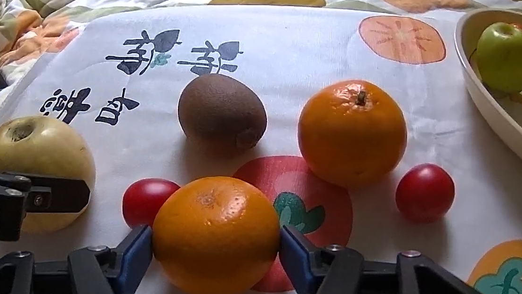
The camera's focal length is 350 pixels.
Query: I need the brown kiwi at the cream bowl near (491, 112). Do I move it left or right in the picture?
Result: right
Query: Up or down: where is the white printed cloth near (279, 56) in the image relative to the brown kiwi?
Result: up
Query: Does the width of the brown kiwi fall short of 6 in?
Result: yes
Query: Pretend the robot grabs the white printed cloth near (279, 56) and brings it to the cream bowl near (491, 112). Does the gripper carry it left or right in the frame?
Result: right
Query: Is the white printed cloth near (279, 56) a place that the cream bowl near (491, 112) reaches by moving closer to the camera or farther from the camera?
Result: farther
